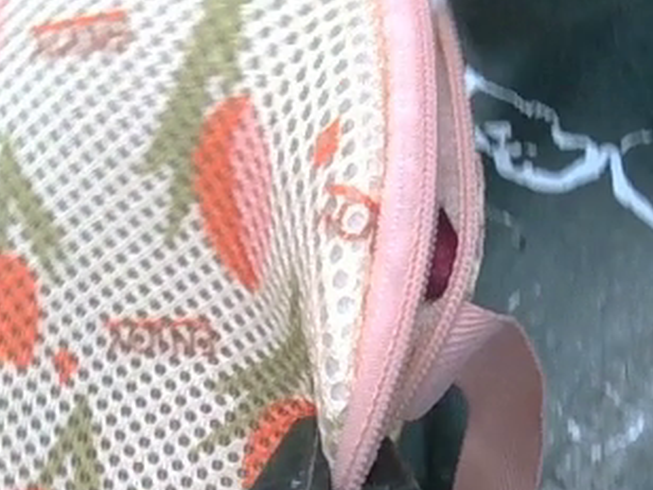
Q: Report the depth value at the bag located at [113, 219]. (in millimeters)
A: about 160 millimeters
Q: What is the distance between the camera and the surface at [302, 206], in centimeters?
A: about 12.9 centimeters
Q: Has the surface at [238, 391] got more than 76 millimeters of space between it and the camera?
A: yep
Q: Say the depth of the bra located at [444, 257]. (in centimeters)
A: about 12.2 centimeters
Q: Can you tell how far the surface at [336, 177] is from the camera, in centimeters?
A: about 12.3 centimeters
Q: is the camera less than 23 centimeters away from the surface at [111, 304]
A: yep
